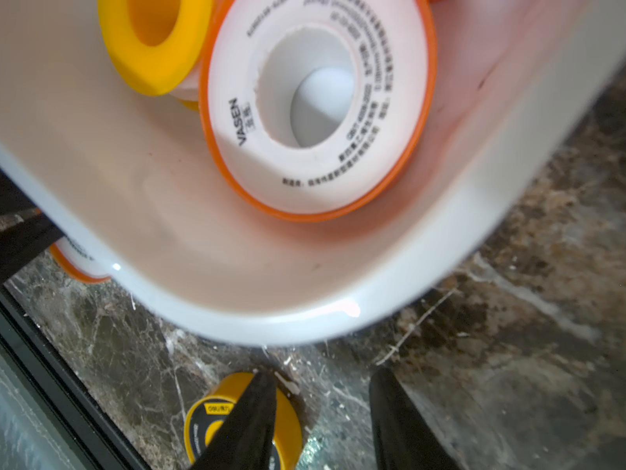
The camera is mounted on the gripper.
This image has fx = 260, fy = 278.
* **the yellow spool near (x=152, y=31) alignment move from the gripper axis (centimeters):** left: 6.4, then up: 10.7
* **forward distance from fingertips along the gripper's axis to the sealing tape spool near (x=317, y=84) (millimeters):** 46
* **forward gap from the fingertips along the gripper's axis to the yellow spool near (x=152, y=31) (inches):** 2.2
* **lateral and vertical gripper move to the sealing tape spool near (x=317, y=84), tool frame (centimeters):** left: 0.3, then up: 9.0
